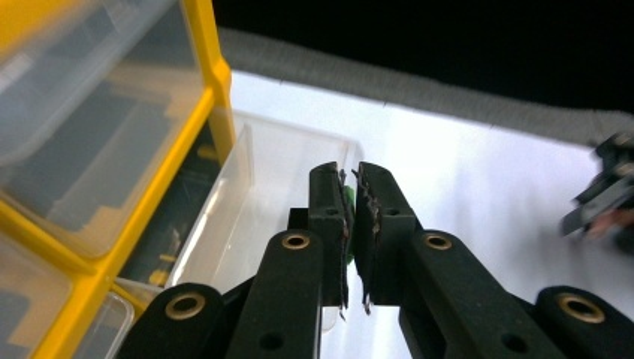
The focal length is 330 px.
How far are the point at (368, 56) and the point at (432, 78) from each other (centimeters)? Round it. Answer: Around 27 centimetres
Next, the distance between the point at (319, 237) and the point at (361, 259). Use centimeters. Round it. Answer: Around 2 centimetres
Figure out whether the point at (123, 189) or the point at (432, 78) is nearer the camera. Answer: The point at (123, 189)
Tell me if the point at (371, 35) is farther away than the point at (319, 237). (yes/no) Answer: Yes
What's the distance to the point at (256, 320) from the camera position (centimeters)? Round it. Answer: Around 5 centimetres
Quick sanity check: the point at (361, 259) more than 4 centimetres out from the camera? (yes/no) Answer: Yes
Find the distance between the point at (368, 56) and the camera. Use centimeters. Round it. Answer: Around 129 centimetres
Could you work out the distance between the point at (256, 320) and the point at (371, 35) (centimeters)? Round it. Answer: Around 131 centimetres
